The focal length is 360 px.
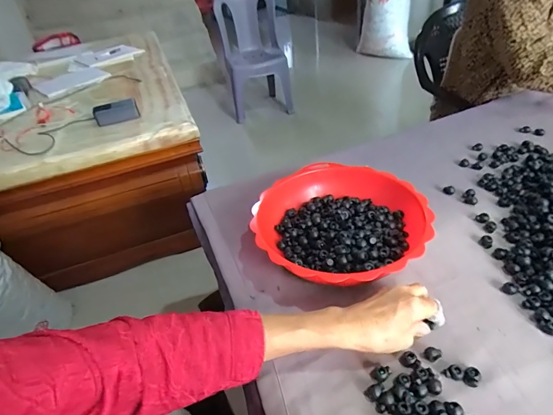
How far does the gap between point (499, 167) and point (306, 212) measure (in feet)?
1.301

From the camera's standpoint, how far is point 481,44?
0.953m

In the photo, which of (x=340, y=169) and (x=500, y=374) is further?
(x=340, y=169)

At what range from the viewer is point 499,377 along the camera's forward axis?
38.6 centimetres

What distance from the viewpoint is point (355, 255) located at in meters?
0.464

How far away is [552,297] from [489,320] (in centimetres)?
8.4

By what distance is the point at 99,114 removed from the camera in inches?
46.28

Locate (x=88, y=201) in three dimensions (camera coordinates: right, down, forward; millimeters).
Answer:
(-583, -18, 1134)

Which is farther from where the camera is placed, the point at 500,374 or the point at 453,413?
the point at 500,374

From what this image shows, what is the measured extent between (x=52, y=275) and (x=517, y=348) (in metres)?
1.350

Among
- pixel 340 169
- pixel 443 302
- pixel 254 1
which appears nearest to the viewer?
pixel 443 302

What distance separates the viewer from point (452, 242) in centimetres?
54.3

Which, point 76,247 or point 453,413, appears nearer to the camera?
point 453,413

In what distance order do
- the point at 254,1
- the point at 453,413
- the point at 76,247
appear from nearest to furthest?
the point at 453,413 → the point at 76,247 → the point at 254,1

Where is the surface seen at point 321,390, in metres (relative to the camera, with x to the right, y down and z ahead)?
(0.048, 0.195, 0.390)

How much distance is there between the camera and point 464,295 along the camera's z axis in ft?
1.525

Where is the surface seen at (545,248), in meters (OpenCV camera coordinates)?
(0.359, 0.055, 0.488)

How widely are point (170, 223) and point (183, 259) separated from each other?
150mm

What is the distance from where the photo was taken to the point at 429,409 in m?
0.360

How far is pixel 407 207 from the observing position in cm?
55.0

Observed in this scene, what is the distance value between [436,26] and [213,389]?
126.3cm

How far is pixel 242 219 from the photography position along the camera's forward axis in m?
0.702

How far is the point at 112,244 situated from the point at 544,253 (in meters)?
1.233
